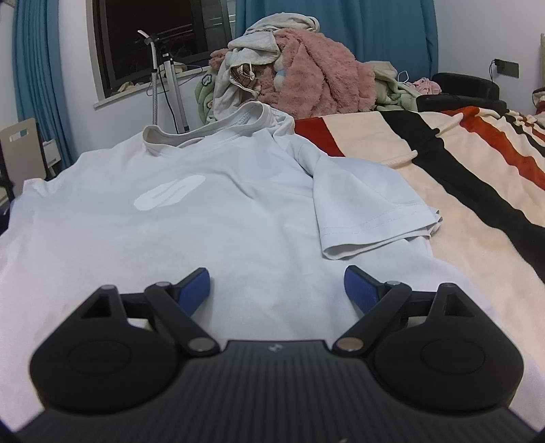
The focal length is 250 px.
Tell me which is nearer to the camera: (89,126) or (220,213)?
(220,213)

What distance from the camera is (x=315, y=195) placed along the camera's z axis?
21.3cm

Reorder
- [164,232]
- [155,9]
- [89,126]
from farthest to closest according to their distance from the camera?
1. [89,126]
2. [155,9]
3. [164,232]

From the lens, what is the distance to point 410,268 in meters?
0.144

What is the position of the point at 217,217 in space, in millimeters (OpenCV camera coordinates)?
(-53, 6, 221)

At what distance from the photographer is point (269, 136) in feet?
1.154

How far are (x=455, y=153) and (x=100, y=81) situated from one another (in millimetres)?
1860

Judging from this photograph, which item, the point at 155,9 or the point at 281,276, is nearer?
the point at 281,276

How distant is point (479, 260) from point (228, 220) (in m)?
0.224

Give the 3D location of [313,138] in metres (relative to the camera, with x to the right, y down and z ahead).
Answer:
(0.060, -0.117, 0.396)

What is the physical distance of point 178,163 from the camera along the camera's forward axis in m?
0.358

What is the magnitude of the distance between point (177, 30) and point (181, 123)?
2.374ft

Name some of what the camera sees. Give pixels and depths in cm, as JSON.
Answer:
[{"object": "striped blanket", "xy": [477, 191], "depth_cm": 24.4}]

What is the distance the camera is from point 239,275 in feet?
0.519

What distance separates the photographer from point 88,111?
1.244 metres

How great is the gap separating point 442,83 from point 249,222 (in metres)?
1.763

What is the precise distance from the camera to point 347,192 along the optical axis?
0.642 feet

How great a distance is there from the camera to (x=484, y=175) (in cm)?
27.2
